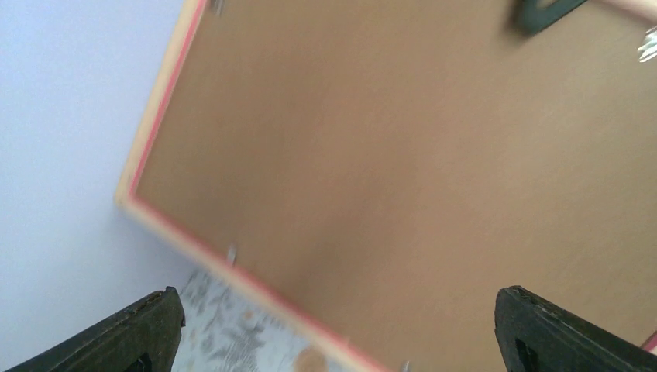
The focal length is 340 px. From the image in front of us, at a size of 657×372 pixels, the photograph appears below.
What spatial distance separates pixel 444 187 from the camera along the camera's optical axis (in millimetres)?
248

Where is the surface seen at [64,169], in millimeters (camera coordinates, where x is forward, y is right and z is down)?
(372, -297, -18)

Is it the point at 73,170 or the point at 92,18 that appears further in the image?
the point at 73,170

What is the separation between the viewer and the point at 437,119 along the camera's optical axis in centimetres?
24.2

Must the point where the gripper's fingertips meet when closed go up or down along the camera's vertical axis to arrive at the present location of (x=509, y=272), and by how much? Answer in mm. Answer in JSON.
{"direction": "down", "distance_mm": 30}

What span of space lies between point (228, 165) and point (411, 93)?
164 mm

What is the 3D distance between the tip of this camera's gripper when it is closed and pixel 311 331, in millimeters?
215

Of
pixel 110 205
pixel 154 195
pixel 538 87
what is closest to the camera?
pixel 538 87

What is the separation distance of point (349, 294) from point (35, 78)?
37.0cm

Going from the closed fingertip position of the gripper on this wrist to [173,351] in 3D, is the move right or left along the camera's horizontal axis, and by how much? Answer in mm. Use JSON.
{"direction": "left", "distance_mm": 45}

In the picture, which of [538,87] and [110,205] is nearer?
[538,87]

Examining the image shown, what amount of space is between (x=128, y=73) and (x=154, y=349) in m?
0.412

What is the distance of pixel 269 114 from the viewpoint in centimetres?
27.6

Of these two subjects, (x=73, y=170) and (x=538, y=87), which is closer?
(x=538, y=87)

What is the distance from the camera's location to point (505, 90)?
0.748 ft

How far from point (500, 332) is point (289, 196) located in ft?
0.683

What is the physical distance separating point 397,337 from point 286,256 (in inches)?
4.48

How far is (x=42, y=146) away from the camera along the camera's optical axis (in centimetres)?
35.0

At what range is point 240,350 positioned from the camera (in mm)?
456

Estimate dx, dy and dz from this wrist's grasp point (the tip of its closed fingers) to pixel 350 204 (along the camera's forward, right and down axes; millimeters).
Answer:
(172, 15, -19)

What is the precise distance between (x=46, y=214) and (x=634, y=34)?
0.545 meters

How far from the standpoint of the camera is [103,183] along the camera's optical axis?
1.342 feet

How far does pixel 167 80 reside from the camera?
0.291 metres

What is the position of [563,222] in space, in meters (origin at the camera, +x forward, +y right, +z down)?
(0.232, 0.163, 0.026)

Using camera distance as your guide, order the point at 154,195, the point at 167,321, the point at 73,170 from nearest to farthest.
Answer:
the point at 167,321, the point at 154,195, the point at 73,170

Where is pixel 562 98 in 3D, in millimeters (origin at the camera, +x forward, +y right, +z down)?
(221, 155, -58)

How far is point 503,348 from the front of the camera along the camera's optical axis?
90 mm
